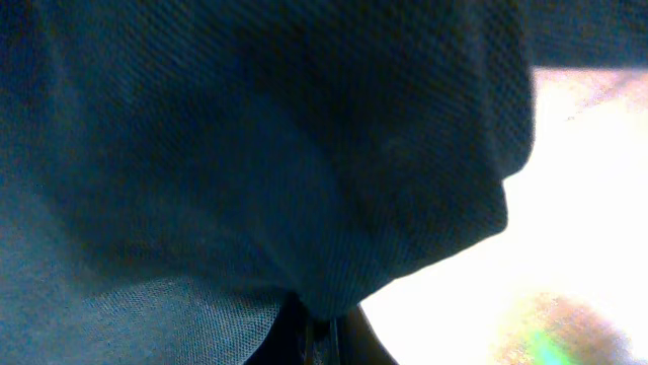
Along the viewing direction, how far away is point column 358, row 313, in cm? 7.4
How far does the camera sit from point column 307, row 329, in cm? 7.5
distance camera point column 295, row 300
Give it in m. 0.080
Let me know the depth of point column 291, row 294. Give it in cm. 8.4
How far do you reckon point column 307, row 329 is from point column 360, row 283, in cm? 1.8
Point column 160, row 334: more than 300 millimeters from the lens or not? no
